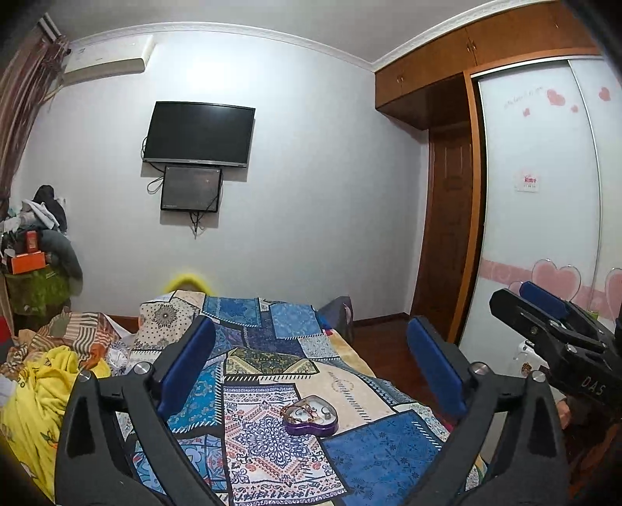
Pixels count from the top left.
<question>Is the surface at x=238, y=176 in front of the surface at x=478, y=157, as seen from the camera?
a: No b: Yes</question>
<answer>a</answer>
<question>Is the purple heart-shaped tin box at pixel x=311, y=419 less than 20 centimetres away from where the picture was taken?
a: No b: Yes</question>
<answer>a</answer>
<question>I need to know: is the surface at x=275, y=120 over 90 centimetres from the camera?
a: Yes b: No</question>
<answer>a</answer>
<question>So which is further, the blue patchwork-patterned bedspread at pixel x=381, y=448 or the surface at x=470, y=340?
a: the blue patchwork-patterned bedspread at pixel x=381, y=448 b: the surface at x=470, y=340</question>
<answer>b</answer>
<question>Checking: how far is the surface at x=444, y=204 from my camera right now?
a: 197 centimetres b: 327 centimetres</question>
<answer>a</answer>
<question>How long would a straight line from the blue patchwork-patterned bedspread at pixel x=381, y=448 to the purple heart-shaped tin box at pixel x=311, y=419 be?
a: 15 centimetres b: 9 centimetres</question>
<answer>a</answer>
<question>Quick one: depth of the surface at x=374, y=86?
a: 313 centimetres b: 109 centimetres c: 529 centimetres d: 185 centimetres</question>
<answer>d</answer>
